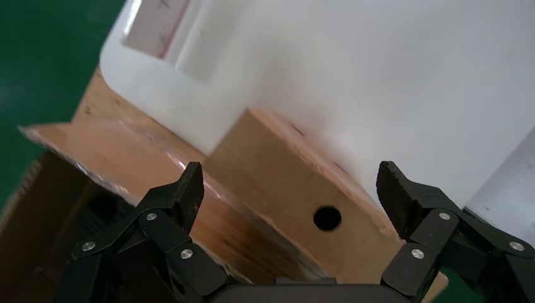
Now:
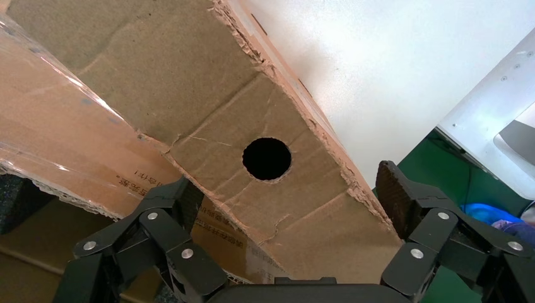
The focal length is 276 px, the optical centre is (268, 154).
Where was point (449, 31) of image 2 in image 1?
[458, 134]
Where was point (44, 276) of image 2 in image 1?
out of view
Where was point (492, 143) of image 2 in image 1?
[534, 229]
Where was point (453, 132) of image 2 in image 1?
[487, 215]
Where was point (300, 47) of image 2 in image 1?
[341, 146]
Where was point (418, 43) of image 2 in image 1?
[435, 143]
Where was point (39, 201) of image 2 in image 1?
hidden
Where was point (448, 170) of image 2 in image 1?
hidden
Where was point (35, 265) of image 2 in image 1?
out of view
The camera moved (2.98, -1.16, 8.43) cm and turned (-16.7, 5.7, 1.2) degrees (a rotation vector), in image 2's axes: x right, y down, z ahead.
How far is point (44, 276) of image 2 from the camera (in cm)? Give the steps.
Match in image 1: out of view, so can't triangulate
Depth ≈ 35.7 cm
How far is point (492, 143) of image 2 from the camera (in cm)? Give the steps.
Match in image 1: (534, 229)
Lens distortion: small
Corrected for the turn = (534, 229) rotated by (16.7, -5.7, -1.2) degrees = (479, 139)
Shift in x = 479 − 492 = -13 px
Pixels from centre = 479 − 268 = 211 px
Depth = (focal length × move right − pixels from centre × move ahead) ÷ shift = (276 × 2.98 − 211 × 8.43) ÷ (-13) = (822.48 − 1778.73) ÷ (-13) = -956.25 ÷ (-13) = 73.6 cm
